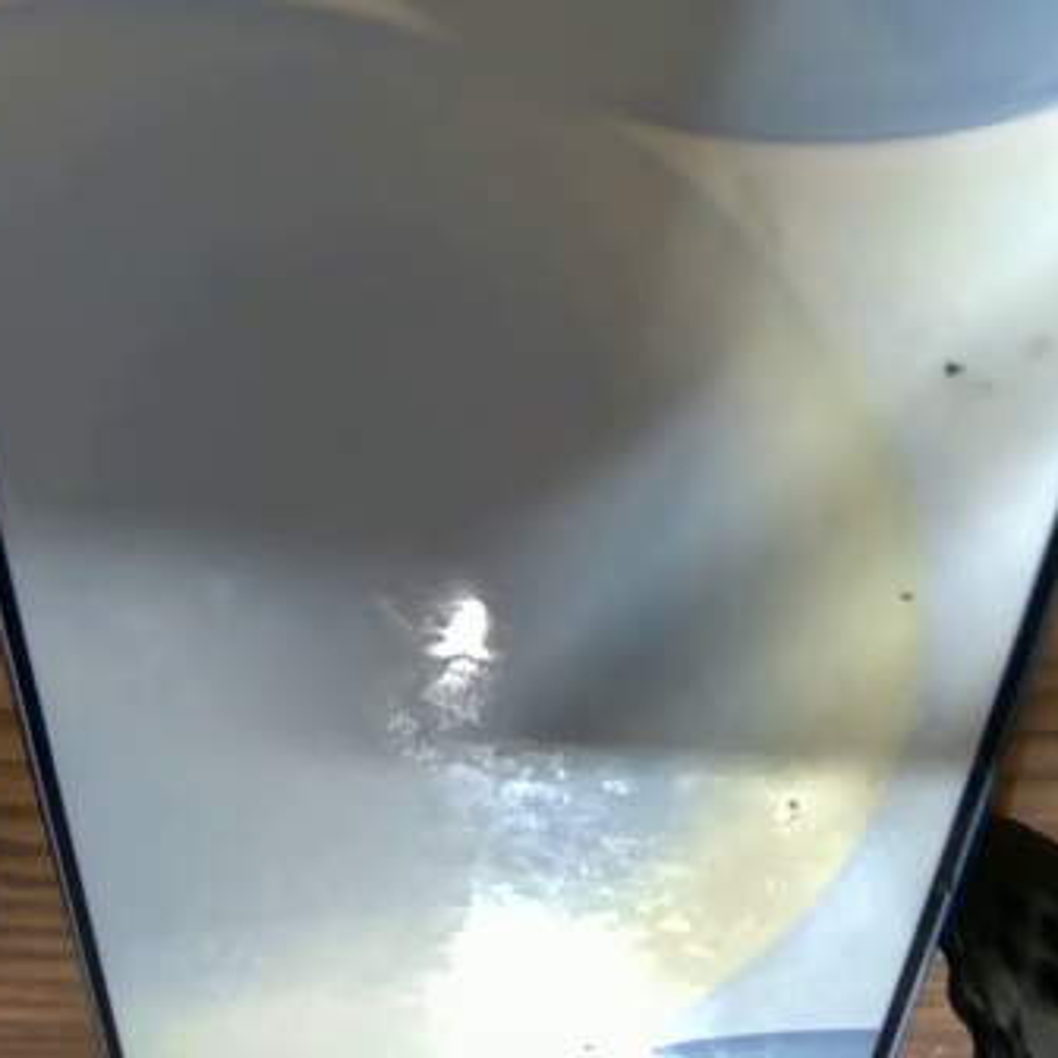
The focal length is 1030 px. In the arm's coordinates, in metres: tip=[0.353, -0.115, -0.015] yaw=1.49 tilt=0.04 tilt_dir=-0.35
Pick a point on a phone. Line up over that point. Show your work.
Phone: pixel (543, 275)
Going straight down, the gripper lands at: (456, 855)
Error right in the image ≈ 0.005 m
Error up in the image ≈ 0.058 m
Image right, in the arm's axes = (cos(yaw), sin(yaw)) = (cos(1.49), sin(1.49)) = (0.081, 0.997)
Image up, in the arm's axes = (-sin(yaw), cos(yaw)) = (-0.997, 0.081)
Move = error right × image right + error up × image up = 0.005 × (0.081, 0.997) + 0.058 × (-0.997, 0.081) = (-0.057, 0.010) m
Target = tip + move = (0.353, -0.115) + (-0.057, 0.010) = (0.296, -0.105) m
Distance to move = √((-0.057)² + 0.010²) = 0.058 m
Lined up already (within 0.02 m)? 0.058 ≥ 0.02, so no
